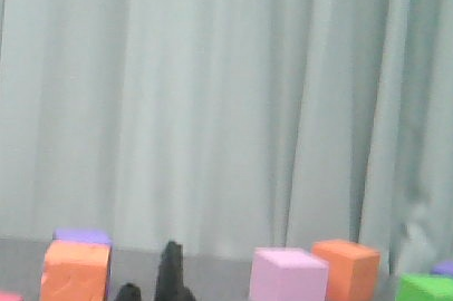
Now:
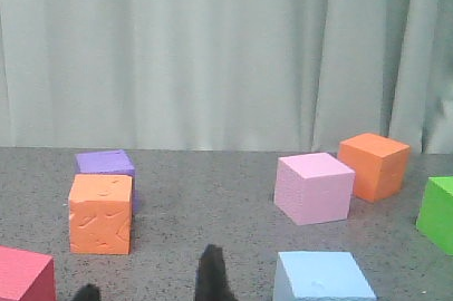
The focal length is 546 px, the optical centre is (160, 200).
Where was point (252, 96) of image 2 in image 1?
[228, 203]
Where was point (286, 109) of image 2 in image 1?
[260, 219]
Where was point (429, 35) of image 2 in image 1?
[391, 160]
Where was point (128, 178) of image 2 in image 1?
[106, 248]
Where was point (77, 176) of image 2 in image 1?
[55, 241]
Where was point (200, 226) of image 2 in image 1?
out of view
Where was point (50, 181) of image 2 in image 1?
[22, 264]
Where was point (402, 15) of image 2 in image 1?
[366, 141]
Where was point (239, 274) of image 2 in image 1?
out of view
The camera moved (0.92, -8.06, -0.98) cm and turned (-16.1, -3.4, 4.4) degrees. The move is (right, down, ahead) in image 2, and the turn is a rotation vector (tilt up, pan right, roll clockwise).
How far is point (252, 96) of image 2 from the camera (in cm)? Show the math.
Same point in image 1: (228, 203)
Lens distortion: small
Without the rotation = (228, 203) rotated by (16.1, 3.4, -4.4) degrees = (259, 38)
Disparity in y = 38 - 96 = -58 px
Pixels from centre = 38 - 200 = -162 px
Depth = (focal length × move down - pixels from centre × move ahead) / disparity = (546 × (-8.06) - (-162) × (-0.98)) / (-58) = (-4400.76 - 158.76) / (-58) = -4559.52 / (-58) = 78.6 cm
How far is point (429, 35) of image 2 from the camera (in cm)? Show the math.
Same point in image 1: (391, 160)
Lens distortion: small
Without the rotation = (391, 160) rotated by (16.1, 3.4, -4.4) degrees = (438, -27)
Disparity in y = -27 - 35 = -62 px
Pixels from centre = -27 - 200 = -227 px
Depth = (focal length × move down - pixels from centre × move ahead) / disparity = (546 × (-8.06) - (-227) × (-0.98)) / (-62) = (-4400.76 - 222.46) / (-62) = -4623.22 / (-62) = 74.6 cm
